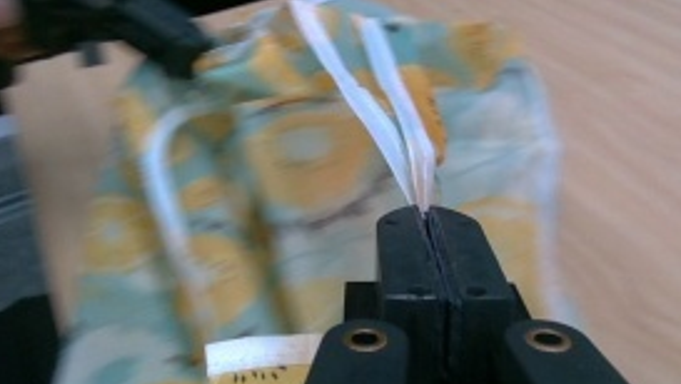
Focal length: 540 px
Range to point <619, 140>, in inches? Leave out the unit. 14.2
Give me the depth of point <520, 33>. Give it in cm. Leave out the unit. 48.2
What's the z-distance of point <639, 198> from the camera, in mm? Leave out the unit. 318
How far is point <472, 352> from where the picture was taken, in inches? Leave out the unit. 3.1
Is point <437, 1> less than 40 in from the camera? yes
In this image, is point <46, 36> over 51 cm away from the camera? no
